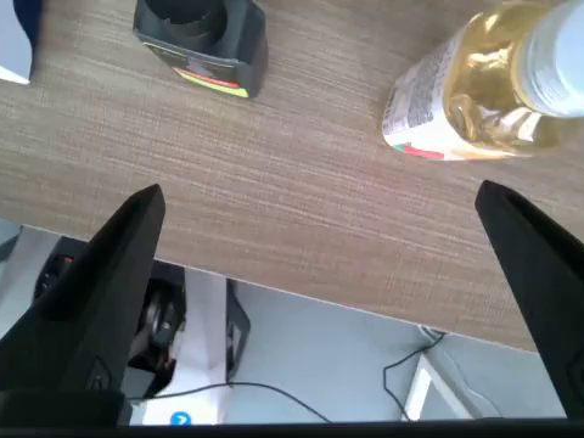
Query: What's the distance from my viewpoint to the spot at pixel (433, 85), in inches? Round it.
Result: 8in
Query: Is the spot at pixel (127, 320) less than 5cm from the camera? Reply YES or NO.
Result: NO
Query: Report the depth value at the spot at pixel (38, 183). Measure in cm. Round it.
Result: 31cm
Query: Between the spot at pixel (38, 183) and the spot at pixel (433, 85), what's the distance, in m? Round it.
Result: 0.30m
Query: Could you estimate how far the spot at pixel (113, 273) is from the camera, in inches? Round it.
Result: 3in
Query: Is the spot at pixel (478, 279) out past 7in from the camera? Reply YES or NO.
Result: YES
